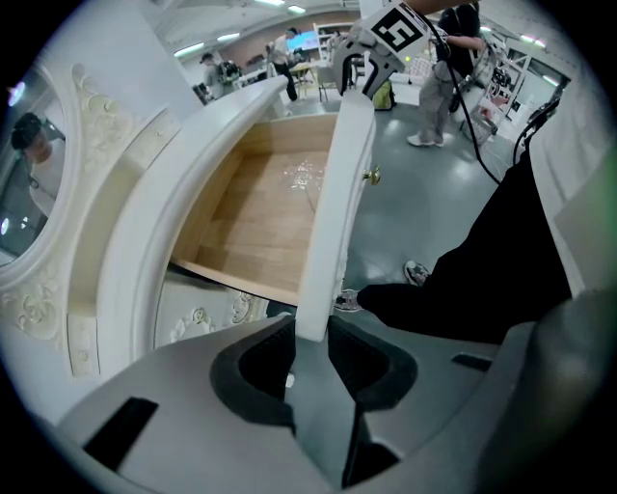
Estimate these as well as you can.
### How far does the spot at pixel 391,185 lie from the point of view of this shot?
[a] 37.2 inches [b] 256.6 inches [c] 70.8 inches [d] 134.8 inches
[a]

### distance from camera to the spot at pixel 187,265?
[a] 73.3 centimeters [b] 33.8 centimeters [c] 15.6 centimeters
[c]

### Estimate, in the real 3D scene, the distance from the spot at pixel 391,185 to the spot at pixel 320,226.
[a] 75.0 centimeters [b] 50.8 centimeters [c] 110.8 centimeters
[c]

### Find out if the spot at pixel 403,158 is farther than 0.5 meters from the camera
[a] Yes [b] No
[a]

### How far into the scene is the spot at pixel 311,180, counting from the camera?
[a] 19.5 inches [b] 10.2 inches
[b]

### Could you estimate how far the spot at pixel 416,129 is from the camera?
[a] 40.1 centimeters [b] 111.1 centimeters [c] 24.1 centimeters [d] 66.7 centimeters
[b]

